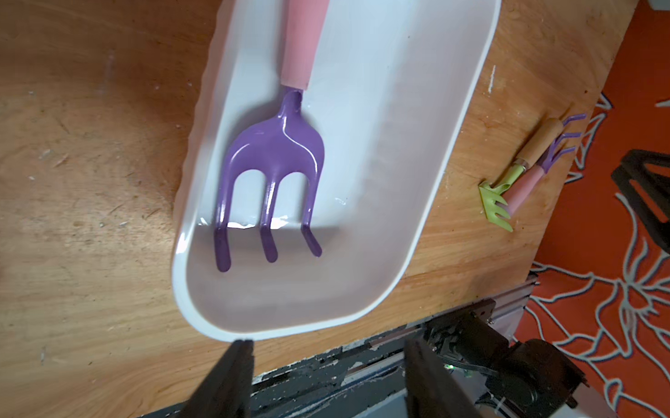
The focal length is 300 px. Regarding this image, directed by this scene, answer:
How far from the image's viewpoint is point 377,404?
0.440 metres

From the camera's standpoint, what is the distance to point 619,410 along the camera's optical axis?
0.621 m

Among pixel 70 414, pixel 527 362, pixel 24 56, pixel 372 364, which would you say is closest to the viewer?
pixel 24 56

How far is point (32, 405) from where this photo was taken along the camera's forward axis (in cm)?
17.4

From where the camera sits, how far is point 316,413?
35.5cm

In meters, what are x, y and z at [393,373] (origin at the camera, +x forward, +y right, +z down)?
(0.435, 0.078, 0.206)

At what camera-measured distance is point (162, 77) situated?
150mm

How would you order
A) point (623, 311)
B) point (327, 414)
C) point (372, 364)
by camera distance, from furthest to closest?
point (623, 311), point (372, 364), point (327, 414)

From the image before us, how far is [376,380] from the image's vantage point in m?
0.409

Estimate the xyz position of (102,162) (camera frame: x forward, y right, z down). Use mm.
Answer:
(149, -118, -23)

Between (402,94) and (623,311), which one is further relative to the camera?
(623,311)

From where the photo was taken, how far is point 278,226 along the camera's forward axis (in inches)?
8.85

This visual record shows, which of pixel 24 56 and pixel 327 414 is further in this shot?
pixel 327 414

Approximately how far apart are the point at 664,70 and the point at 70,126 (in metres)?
0.833

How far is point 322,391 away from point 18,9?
0.371 m

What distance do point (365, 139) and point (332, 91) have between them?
5.1 centimetres

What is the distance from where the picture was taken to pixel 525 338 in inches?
29.20

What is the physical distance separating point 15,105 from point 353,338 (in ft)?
1.058

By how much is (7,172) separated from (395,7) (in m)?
0.240

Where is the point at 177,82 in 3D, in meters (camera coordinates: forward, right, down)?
(0.154, -0.084, -0.064)

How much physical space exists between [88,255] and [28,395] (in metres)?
0.082

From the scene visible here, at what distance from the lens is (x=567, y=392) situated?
1.336 ft

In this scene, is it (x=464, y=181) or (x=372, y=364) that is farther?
(x=372, y=364)
